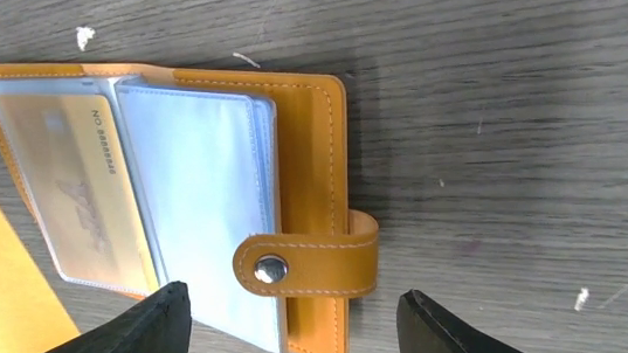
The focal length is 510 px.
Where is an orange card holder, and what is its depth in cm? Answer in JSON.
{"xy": [323, 244], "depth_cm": 14.3}
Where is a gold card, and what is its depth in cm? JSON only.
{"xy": [61, 129], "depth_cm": 19.1}
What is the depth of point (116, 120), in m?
0.179
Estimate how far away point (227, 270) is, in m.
0.180
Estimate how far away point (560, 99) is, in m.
0.126
